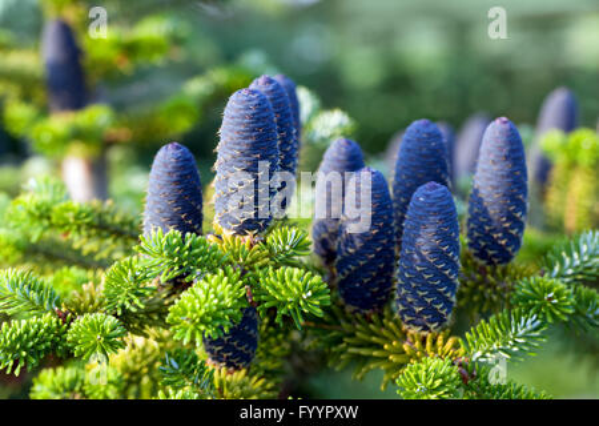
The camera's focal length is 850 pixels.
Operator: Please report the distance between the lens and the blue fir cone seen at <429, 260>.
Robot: 354 mm.
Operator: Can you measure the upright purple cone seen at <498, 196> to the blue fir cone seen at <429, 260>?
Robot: 54 mm.
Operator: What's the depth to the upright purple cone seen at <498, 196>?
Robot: 383 mm.
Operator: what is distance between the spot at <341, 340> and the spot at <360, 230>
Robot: 57 mm.
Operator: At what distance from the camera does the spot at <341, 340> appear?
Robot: 390 mm.
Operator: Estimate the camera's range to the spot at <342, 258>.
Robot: 376 mm.
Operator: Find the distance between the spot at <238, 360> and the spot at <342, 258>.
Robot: 64 mm.
